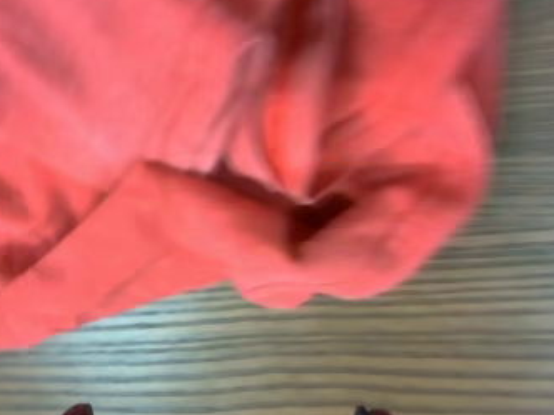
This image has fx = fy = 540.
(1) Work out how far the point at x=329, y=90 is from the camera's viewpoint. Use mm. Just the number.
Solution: 158
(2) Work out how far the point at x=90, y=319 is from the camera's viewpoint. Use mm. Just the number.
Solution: 215
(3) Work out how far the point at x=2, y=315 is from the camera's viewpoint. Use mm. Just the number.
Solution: 217
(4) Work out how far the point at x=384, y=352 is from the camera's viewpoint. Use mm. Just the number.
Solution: 202
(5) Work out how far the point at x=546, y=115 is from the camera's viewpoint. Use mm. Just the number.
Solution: 164
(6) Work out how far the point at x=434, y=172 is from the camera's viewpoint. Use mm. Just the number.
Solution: 166
